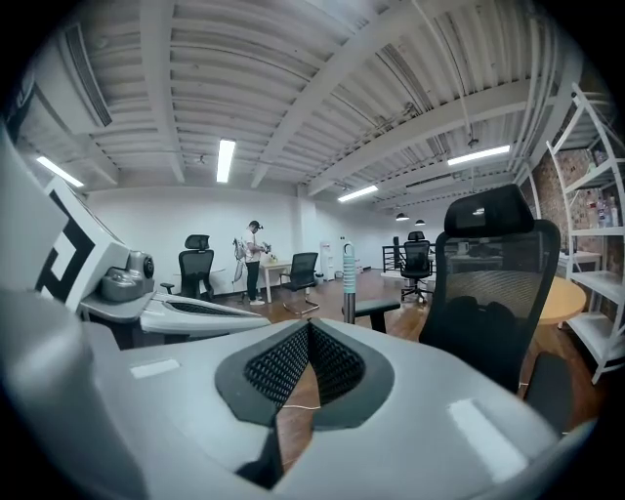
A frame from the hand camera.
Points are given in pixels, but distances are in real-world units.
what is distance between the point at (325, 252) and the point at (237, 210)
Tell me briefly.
~2.62 m
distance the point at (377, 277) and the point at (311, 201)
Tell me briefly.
Around 2.98 m.
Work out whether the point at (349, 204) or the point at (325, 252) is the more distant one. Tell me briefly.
Probably the point at (349, 204).
